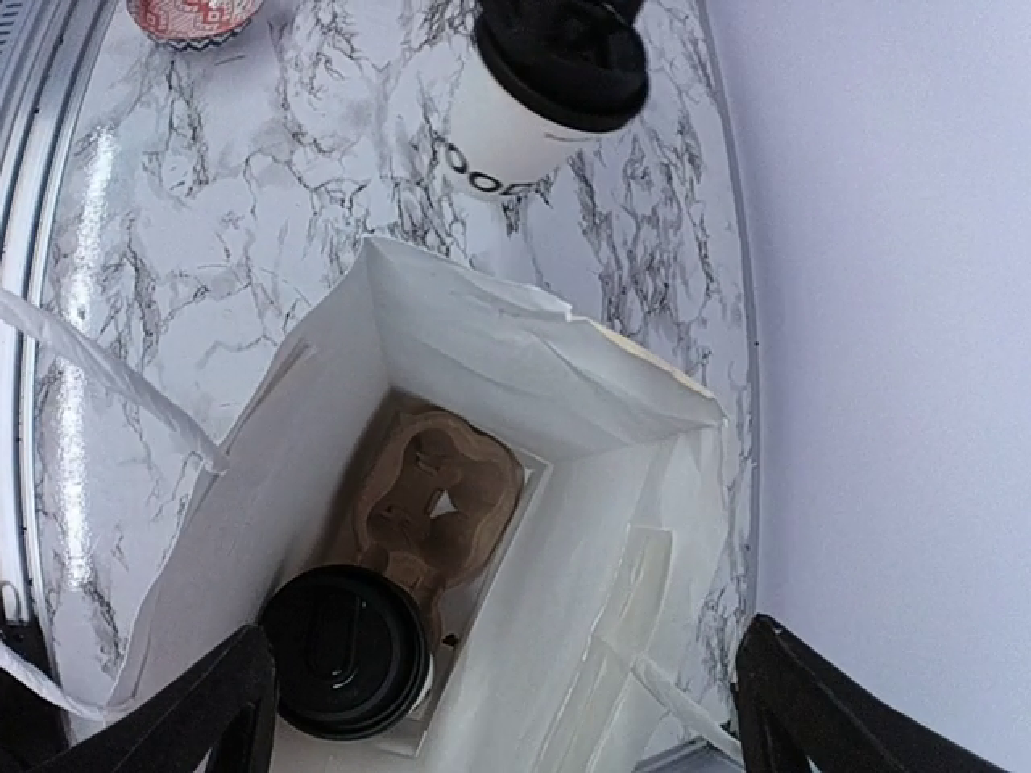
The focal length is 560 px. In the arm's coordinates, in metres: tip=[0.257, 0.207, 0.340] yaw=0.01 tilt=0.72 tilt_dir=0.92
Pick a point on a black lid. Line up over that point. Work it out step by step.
Black lid: at (571, 57)
Where the gripper would land: (294, 494)
Error right in the image: about 0.074 m
Error up in the image: about 0.202 m
Image right, in the arm's axes = (cos(yaw), sin(yaw)) = (cos(0.01), sin(0.01)) = (1.000, 0.010)
Image up, in the arm's axes = (-sin(yaw), cos(yaw)) = (-0.010, 1.000)
Move = error right * image right + error up * image up = 0.074 * (1.000, 0.010) + 0.202 * (-0.010, 1.000) = (0.072, 0.203) m
Goal = tip + move = (0.257, 0.207) + (0.072, 0.203) = (0.329, 0.410) m
Length of the move = sqrt(0.072^2 + 0.203^2) = 0.215 m
Already lined up (within 0.02 m)? 0.215 >= 0.02, so no
